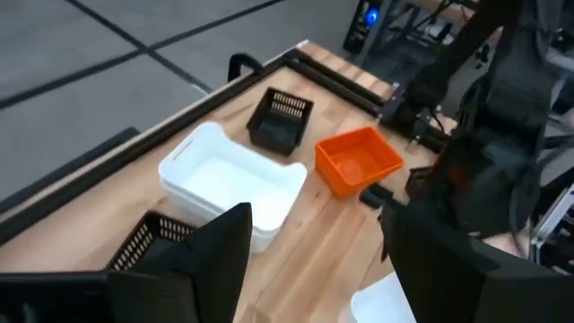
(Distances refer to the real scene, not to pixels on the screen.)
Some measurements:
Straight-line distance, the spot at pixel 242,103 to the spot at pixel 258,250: 37.4 centimeters.
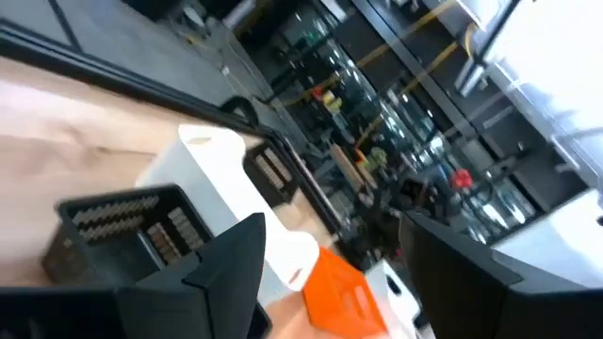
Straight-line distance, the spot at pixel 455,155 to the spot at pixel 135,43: 403.8 centimeters.
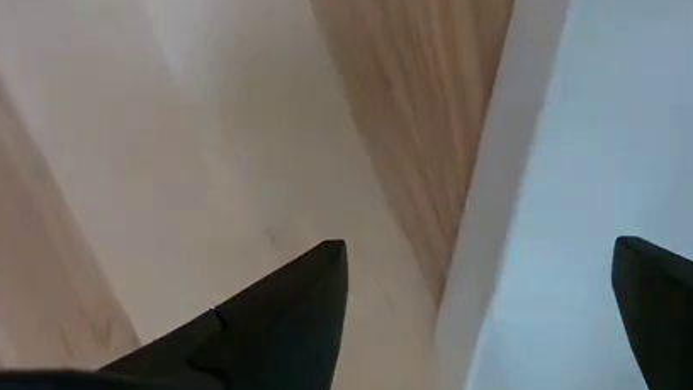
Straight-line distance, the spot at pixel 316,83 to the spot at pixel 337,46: 1.3 centimeters.
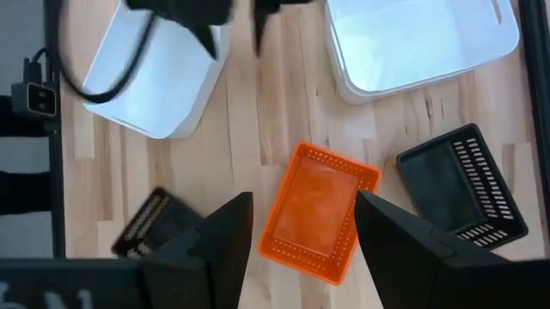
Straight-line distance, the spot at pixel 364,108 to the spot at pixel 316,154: 11.7 centimeters.
